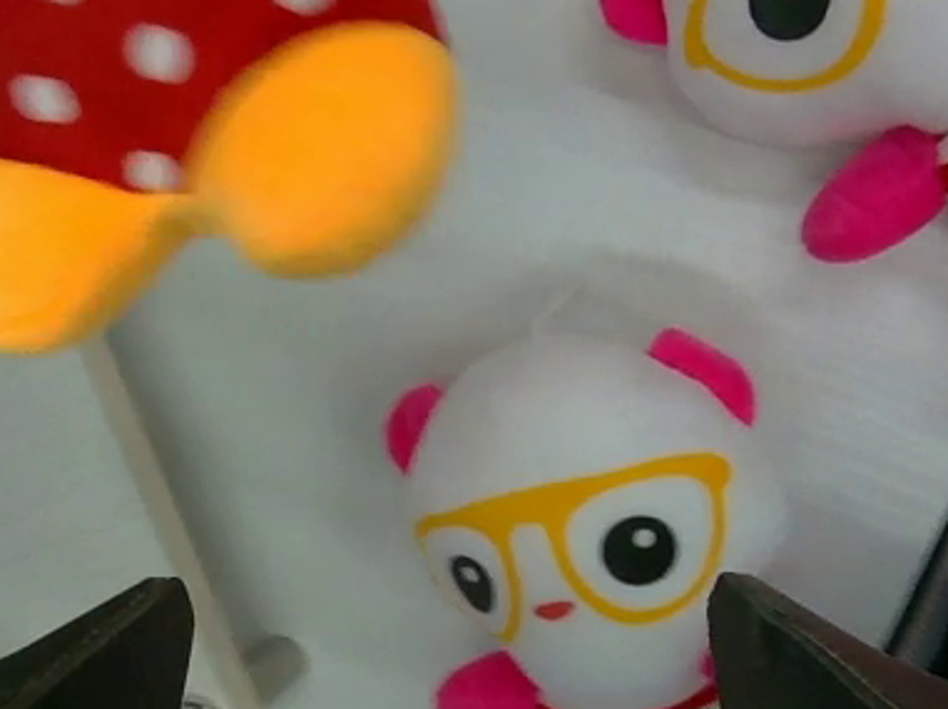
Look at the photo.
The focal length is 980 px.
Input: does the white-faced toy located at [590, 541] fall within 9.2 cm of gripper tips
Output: No.
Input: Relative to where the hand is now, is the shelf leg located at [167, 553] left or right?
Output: Left, as far as I can tell.
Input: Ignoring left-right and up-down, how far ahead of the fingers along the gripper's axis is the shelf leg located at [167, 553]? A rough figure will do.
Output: About 5 in along the axis.
